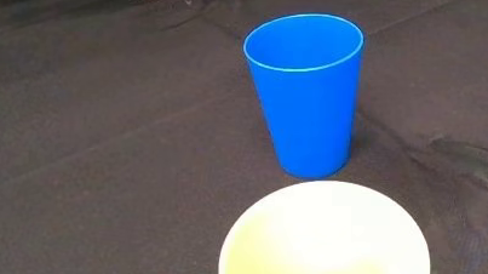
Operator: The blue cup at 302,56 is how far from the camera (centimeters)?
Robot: approx. 29.0cm
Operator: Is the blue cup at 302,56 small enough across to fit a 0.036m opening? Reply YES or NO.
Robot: NO
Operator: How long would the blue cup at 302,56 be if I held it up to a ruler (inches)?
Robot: approx. 3.7in
